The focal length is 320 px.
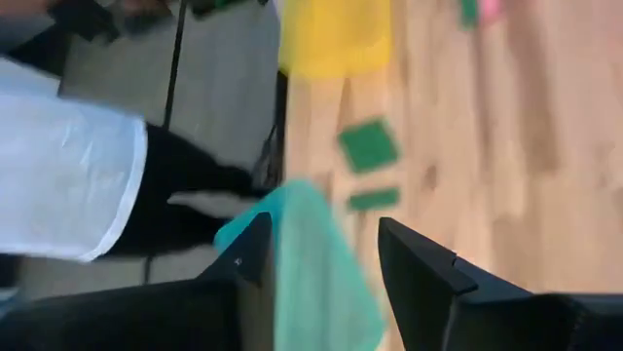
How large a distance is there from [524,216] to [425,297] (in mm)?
387

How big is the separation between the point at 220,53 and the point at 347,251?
1.955 meters

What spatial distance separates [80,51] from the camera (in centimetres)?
304.6

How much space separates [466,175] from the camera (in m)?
0.425

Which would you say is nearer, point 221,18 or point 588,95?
point 588,95

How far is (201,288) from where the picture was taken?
1.78 inches

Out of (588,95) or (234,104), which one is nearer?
(588,95)

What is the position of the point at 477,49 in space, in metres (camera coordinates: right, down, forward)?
(0.231, -0.183, 0.454)

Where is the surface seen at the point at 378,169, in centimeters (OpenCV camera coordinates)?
(9.2, -1.0, 48.5)

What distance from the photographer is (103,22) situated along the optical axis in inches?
108.05

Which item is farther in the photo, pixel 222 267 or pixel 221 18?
pixel 221 18

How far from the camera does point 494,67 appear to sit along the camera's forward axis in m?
0.438

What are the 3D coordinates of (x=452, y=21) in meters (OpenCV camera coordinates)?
(0.205, -0.235, 0.480)

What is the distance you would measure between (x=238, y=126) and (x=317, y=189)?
1.431 meters

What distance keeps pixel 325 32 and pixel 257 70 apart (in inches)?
54.12

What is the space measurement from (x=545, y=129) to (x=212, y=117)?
1848mm

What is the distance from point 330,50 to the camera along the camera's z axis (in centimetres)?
57.4

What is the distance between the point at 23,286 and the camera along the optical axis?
8.199 ft

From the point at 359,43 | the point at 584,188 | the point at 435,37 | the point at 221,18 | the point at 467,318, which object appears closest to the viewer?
the point at 467,318

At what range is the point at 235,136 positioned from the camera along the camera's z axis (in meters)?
1.832

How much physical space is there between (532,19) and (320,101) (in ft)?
1.079

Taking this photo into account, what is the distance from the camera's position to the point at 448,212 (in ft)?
1.396

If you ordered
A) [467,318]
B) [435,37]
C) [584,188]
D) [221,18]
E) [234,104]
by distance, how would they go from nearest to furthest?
[467,318], [584,188], [435,37], [234,104], [221,18]
